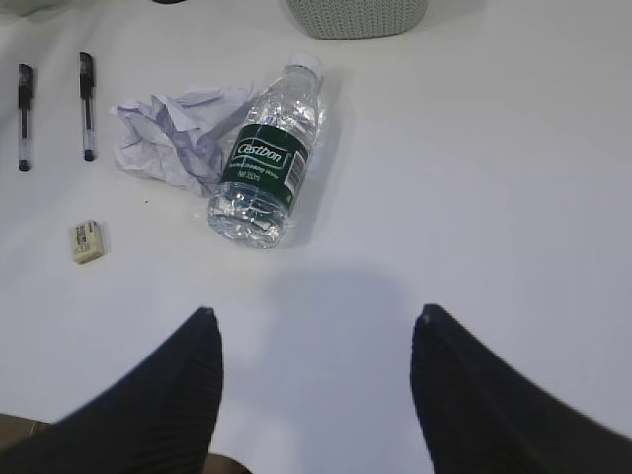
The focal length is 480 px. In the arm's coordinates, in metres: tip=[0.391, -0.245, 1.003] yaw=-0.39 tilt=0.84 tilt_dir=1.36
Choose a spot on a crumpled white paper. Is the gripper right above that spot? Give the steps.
Crumpled white paper: at (173, 133)
Going straight down, the gripper lands at: (374, 383)
Gap right in the image ≈ -0.133 m
Gap up in the image ≈ 0.177 m
Image right, in the arm's axes = (cos(yaw), sin(yaw)) = (cos(-0.39), sin(-0.39)) = (0.925, -0.380)
Image up, in the arm's axes = (-sin(yaw), cos(yaw)) = (0.380, 0.925)
Move = gap right × image right + gap up × image up = -0.133 × (0.925, -0.380) + 0.177 × (0.380, 0.925) = (-0.056, 0.214) m
Target = tip + move = (0.391, -0.245) + (-0.056, 0.214) = (0.335, -0.031) m
Distance to move = √((-0.056)² + 0.214²) = 0.221 m
Lined up (within 0.02 m)? 0.221 ≥ 0.02, so no
